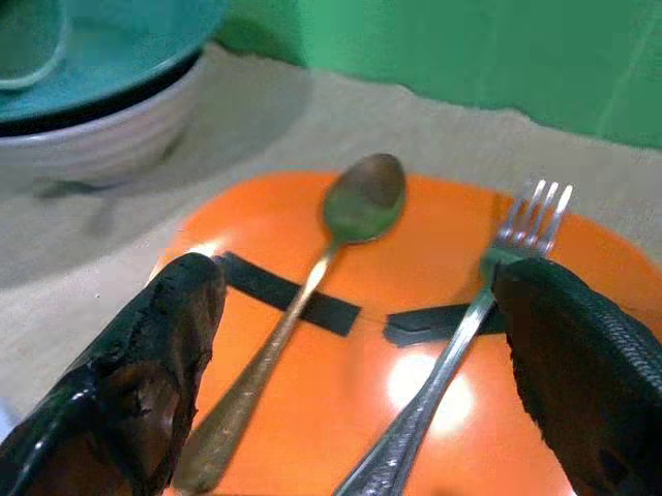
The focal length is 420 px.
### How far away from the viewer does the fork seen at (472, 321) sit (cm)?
around 17.6 cm

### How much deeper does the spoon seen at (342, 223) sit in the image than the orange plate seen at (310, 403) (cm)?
around 4.7 cm

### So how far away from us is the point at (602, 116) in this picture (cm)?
around 24.2 cm

